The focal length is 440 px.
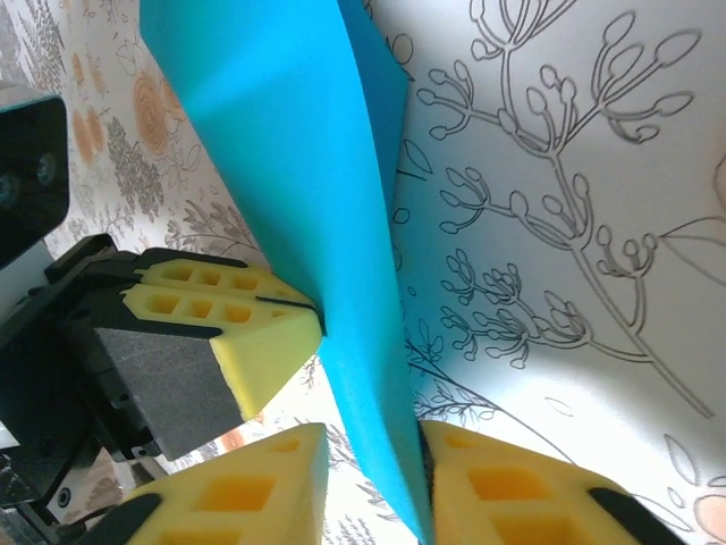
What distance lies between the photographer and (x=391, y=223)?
0.414 ft

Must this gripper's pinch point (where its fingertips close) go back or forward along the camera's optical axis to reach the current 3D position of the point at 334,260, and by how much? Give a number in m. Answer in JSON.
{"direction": "forward", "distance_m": 0.046}

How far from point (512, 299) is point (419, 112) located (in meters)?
0.05

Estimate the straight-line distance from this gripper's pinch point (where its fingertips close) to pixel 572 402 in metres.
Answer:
0.05

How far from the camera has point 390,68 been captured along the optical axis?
10.8 cm

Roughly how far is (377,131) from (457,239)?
0.03 m

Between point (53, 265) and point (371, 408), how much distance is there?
0.13 m

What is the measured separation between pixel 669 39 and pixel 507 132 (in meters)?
0.03

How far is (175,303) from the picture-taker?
14.7cm

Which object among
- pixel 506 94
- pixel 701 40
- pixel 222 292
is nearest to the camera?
pixel 701 40

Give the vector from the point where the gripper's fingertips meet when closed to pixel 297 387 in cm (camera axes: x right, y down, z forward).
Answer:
(-3.1, 1.5, 10.1)

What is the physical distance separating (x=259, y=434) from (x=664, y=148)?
22.7 cm

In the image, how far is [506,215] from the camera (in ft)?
0.33

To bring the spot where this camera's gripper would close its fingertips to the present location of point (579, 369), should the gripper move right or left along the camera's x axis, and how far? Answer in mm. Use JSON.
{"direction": "right", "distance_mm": 46}

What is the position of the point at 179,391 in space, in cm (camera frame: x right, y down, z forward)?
(-5.9, 3.8, 13.9)

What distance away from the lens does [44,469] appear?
12.7cm

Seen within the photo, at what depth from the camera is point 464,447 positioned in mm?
76

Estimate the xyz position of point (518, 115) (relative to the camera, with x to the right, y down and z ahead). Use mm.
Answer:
(32, -33, 92)

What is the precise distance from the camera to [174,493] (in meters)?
0.06

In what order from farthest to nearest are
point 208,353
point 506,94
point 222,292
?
1. point 222,292
2. point 208,353
3. point 506,94

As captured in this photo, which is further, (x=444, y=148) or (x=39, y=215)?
(x=39, y=215)

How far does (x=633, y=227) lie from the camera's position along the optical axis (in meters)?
0.08

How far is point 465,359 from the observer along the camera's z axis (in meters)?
0.12

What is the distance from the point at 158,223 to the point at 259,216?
128 mm

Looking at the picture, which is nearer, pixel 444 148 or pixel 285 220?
pixel 444 148

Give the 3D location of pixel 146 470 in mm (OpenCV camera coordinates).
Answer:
(-266, 240, 532)

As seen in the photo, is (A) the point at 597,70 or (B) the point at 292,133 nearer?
(A) the point at 597,70
